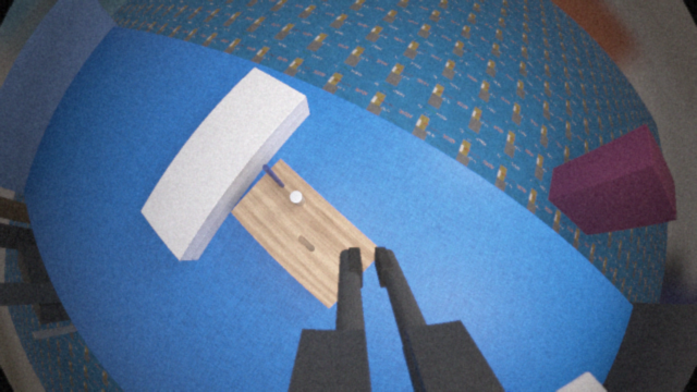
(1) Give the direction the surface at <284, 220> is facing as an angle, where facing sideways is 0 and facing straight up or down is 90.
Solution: roughly 90°
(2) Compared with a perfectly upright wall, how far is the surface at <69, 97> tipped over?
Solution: roughly 89°
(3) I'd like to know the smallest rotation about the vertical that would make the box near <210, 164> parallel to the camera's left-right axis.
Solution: roughly 54°
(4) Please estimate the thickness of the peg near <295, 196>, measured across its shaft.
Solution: roughly 1 cm
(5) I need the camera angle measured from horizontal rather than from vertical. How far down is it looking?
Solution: roughly 78°
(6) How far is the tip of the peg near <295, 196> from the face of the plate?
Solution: roughly 2 cm
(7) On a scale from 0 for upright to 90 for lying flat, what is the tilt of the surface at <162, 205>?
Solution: roughly 90°
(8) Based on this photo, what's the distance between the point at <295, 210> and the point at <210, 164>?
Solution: roughly 11 cm
